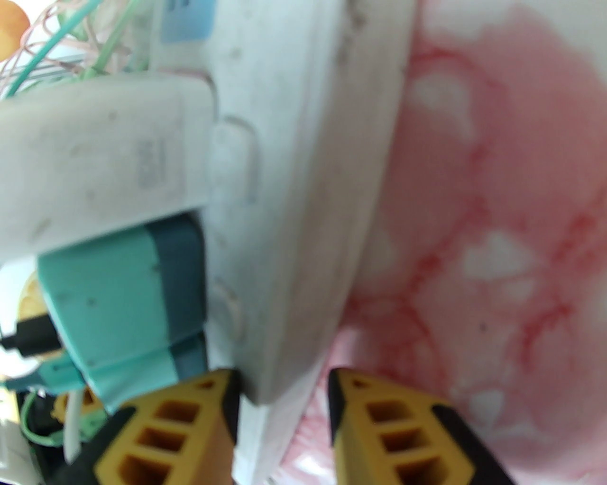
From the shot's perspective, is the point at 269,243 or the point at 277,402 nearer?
the point at 269,243

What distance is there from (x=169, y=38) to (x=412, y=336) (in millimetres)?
105

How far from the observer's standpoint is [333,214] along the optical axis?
0.060m

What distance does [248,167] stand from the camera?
5.7 cm

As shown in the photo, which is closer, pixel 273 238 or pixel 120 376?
pixel 273 238

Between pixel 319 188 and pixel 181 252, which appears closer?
pixel 319 188

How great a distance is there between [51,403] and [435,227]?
19.2cm

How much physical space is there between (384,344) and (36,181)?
0.093 meters

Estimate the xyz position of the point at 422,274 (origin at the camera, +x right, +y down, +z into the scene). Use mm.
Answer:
(32, 10, 69)

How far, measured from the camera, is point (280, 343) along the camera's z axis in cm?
7.2

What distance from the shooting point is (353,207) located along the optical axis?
0.064 m

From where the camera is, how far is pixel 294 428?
0.127 m

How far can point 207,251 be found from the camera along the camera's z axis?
80 mm

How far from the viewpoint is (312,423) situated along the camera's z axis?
12.5 cm

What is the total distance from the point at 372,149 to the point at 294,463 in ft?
0.626

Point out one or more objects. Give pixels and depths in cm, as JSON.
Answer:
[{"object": "grey label", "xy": [151, 163], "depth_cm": 5.8}, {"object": "white adapter", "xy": [95, 156], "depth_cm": 4.9}]

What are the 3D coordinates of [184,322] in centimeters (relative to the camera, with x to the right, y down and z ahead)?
(-3.0, 2.8, 8.9)

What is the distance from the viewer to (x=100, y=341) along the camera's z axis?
0.071m
